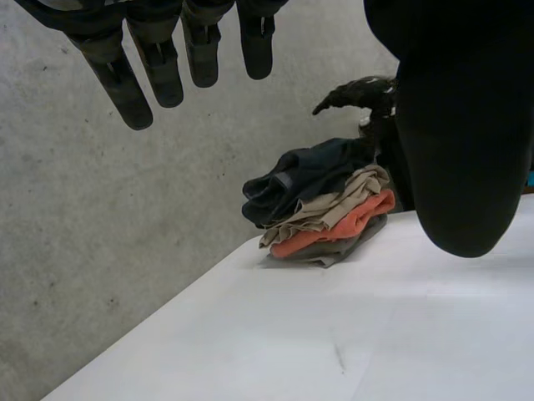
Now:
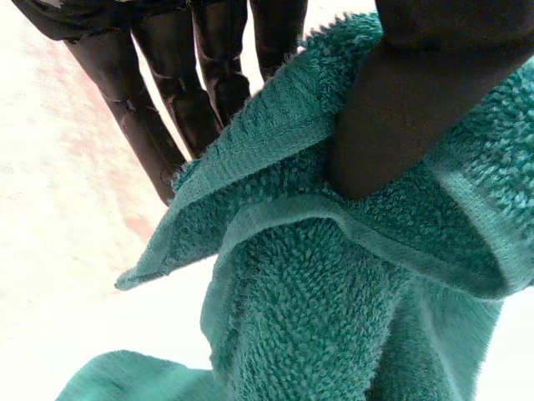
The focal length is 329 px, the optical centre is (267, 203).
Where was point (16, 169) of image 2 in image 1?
out of view
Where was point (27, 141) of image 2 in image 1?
out of view
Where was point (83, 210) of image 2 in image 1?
out of view
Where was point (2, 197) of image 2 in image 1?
out of view
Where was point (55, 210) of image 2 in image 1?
out of view
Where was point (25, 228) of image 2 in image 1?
out of view
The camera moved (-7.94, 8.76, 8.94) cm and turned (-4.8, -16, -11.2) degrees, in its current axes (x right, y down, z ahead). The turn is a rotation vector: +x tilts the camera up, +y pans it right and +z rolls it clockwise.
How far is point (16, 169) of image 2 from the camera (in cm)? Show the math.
Same point in image 1: out of view, so can't triangulate
Depth by eye ≈ 48.5 cm
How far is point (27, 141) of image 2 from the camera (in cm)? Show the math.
Same point in image 1: out of view, so can't triangulate
Depth by eye ≈ 49.1 cm
